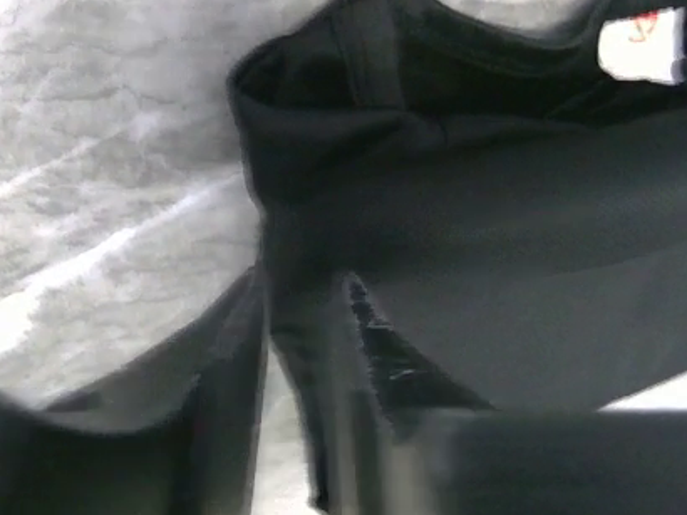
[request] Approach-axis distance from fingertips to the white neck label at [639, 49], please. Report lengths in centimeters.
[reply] about 10.3 centimeters
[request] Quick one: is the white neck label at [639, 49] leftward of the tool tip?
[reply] no
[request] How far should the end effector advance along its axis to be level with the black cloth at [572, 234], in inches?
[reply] about 2.0 inches
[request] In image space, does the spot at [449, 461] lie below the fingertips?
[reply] yes
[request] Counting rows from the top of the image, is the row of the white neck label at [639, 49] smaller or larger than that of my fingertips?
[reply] smaller
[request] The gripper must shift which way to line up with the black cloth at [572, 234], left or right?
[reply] right
